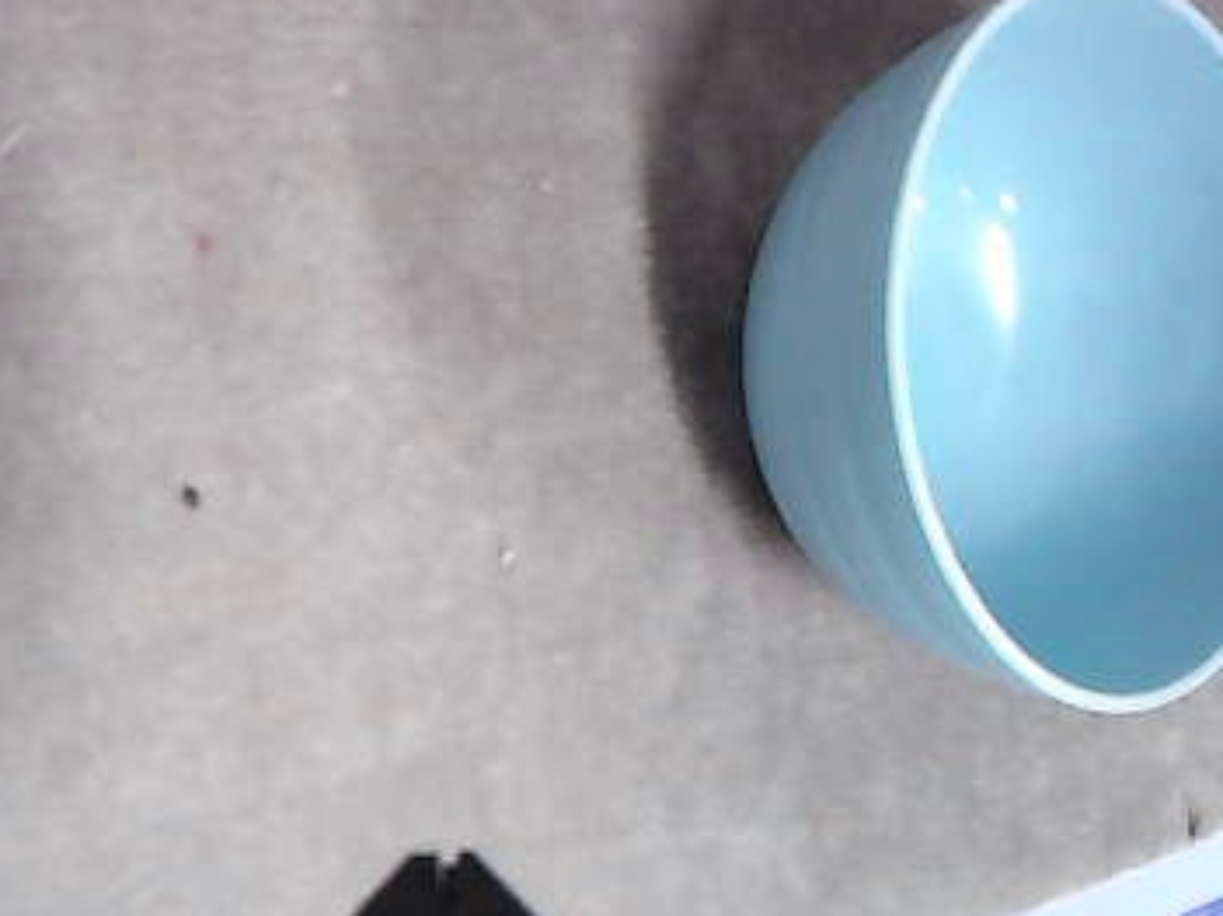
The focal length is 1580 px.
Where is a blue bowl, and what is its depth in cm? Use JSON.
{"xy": [1036, 308], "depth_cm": 32.2}
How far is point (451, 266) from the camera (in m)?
0.251
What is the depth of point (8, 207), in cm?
21.0
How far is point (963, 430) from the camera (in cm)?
31.9
